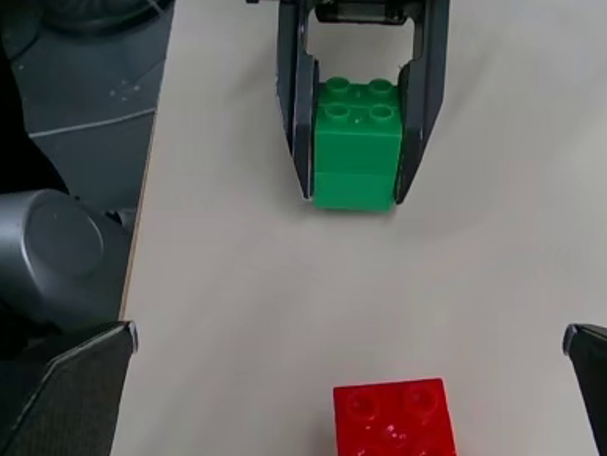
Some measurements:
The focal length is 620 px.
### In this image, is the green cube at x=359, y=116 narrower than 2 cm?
No

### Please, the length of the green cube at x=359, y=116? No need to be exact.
5 cm or so.

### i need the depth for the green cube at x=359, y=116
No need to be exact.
It's 22 cm away.

